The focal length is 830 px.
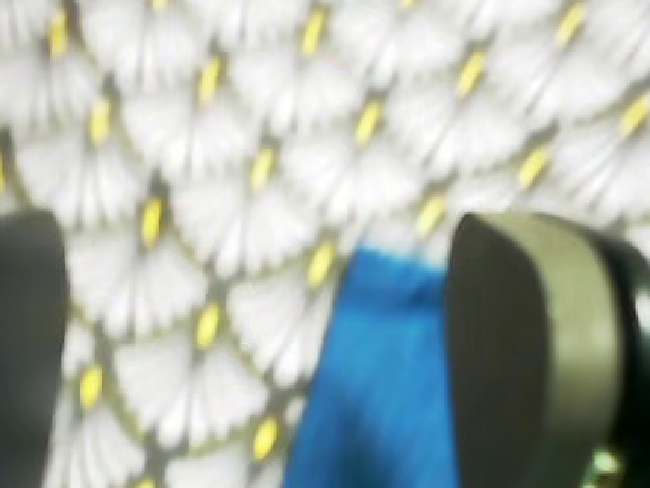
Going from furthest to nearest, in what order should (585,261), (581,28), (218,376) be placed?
(581,28) > (218,376) > (585,261)

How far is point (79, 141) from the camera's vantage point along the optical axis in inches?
7.70

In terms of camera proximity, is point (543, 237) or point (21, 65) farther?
point (21, 65)

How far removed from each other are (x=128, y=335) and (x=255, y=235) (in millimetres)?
37

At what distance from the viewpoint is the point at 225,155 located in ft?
0.646

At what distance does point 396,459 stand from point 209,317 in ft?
0.169

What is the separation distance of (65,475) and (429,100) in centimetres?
12.1

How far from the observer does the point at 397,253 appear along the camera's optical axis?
0.618 feet

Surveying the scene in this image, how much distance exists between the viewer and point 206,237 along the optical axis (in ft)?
0.620

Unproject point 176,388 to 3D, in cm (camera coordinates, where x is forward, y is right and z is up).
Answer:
(17.8, -3.3, -3.2)

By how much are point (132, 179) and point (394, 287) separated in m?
0.066

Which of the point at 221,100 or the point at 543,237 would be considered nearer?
the point at 543,237

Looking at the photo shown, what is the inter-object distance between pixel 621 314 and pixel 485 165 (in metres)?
0.118

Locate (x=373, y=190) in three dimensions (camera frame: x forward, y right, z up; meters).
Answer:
(0.195, 0.011, 0.012)

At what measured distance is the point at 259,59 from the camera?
0.206m

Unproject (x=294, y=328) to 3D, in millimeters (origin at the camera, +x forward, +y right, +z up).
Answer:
(183, -7, -19)

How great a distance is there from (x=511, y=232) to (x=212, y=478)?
0.102 meters

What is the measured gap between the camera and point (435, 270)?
186 millimetres

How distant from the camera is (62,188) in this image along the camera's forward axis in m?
0.191

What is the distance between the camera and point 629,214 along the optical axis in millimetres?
194

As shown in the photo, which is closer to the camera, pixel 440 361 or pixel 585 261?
pixel 585 261

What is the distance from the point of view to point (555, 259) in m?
0.087

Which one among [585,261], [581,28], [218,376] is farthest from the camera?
[581,28]
